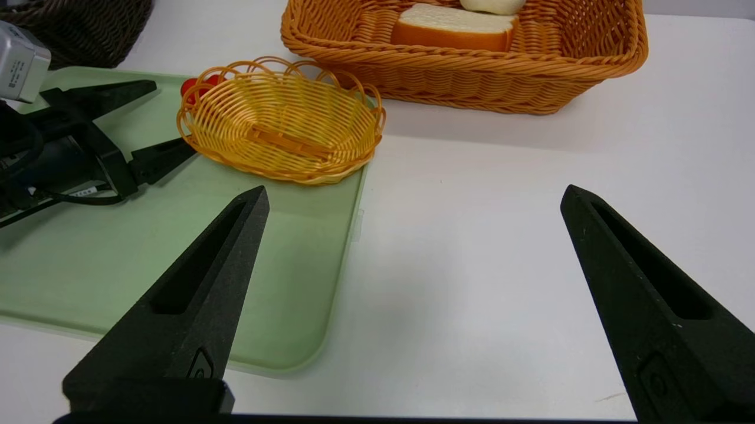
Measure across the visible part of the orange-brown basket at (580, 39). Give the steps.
Actual span ≈ 26.2 cm
Edges: (307, 57), (646, 57)
Span in pixels = 646 − 307 = 339 px
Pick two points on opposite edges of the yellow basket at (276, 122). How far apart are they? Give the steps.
Actual span ≈ 18.1 cm
Edges: (186, 92), (378, 142)
Span in pixels = √((378 − 186)² + (142 − 92)²) = 198 px
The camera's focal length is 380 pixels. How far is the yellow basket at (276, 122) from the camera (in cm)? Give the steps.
Depth = focal length × actual span ÷ span in pixels = 380 × 18.1 ÷ 198 = 34.7 cm
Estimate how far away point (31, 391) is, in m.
0.28
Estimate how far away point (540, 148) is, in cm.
35.8
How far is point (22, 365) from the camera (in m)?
0.29
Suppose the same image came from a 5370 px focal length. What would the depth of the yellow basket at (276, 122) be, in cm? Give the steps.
Depth = focal length × actual span ÷ span in pixels = 5370 × 18.1 ÷ 198 = 490.9 cm
